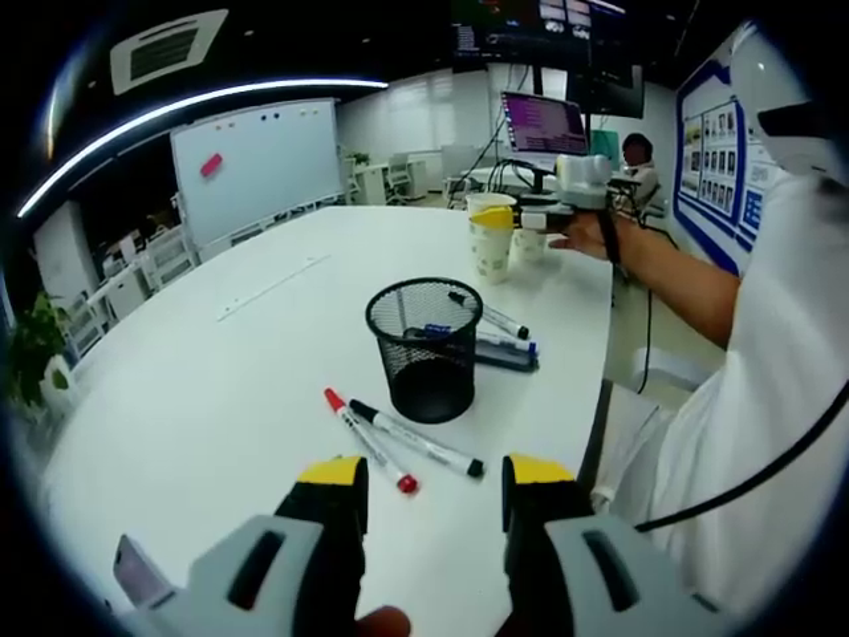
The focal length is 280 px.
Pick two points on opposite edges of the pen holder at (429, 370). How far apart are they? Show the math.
Real size ≈ 12.8 cm
Edge pixels: (424, 278), (424, 422)
Apparent size = 422 − 278 = 144 px
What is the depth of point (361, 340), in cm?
34.4
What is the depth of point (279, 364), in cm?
31.4
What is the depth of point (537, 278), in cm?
44.9
